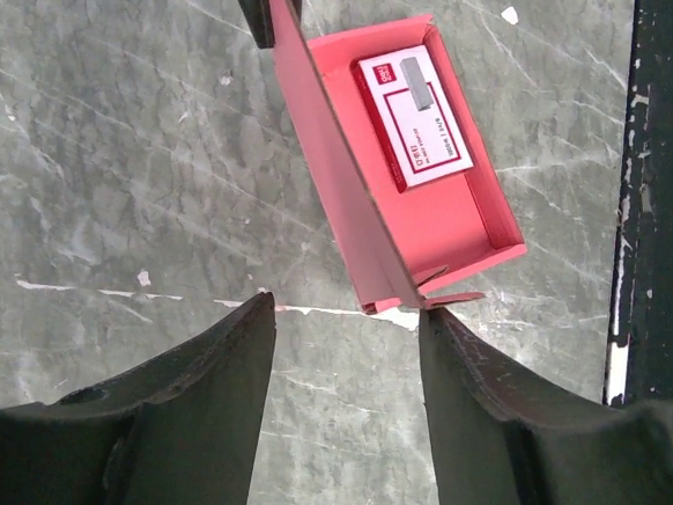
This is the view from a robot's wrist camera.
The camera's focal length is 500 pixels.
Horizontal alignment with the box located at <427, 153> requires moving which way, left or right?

right

